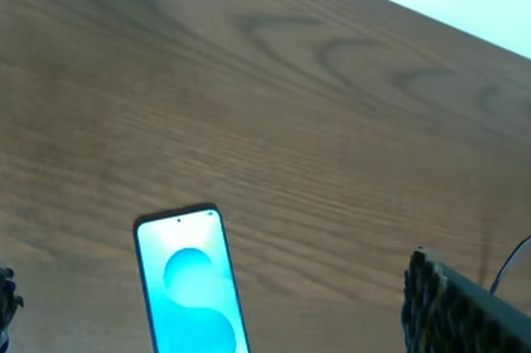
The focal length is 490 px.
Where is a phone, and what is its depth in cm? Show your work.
Location: (201, 341)
Edges: (147, 308), (237, 291)
Apparent span = √((237 − 147)² + (308 − 291)²) = 92 px
Physical span ≈ 7.4 cm
Distance from the camera = focal length × physical span ÷ apparent span = 490 × 7.4 ÷ 92 = 39.4 cm
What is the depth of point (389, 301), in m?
0.464
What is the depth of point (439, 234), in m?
0.513
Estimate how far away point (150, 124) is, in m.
0.419
